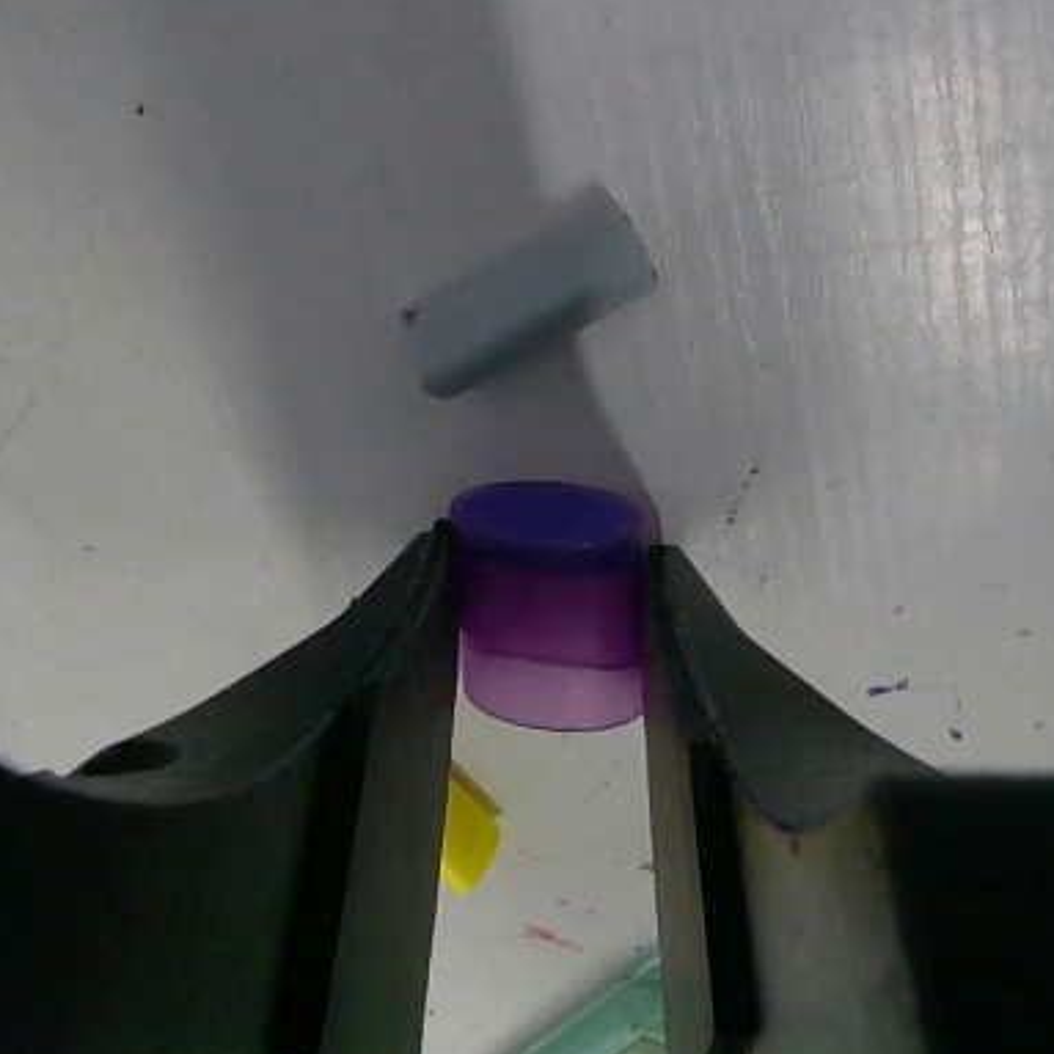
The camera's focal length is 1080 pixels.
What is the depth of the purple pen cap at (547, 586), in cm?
14.1
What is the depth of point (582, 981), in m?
0.198
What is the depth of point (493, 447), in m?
0.143
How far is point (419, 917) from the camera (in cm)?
10.6
